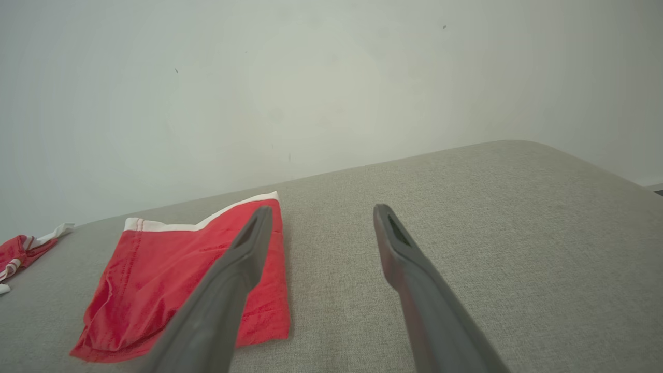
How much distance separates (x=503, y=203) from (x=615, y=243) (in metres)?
0.099

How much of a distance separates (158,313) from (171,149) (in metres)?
0.580

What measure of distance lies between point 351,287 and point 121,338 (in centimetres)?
18.0

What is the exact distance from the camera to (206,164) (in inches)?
25.75

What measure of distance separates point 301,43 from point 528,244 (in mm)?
544

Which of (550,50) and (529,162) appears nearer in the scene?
(529,162)

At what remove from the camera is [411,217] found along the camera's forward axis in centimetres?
29.2

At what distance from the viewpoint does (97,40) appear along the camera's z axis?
528 millimetres

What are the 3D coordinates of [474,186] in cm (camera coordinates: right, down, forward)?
(18.2, -2.5, 32.2)

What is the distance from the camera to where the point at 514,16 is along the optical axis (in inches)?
19.65

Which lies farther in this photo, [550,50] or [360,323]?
[550,50]

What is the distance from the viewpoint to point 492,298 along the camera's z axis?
19.3cm

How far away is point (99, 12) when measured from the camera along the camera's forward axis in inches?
19.83

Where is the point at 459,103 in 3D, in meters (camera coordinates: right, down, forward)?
(0.292, -0.237, 0.578)

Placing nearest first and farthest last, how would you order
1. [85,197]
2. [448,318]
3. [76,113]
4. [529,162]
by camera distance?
[448,318] → [529,162] → [76,113] → [85,197]

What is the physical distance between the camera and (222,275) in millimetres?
74

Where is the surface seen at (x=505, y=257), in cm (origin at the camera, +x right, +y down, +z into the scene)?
(15.4, 4.6, 22.2)

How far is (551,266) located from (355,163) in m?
0.485

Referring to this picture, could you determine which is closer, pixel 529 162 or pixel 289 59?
pixel 529 162

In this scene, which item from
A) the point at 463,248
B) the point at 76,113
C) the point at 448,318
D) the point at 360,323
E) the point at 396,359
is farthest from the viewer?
the point at 76,113

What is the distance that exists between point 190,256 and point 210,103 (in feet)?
1.603

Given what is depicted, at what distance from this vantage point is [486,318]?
181 millimetres

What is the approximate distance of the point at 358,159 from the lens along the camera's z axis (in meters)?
0.641
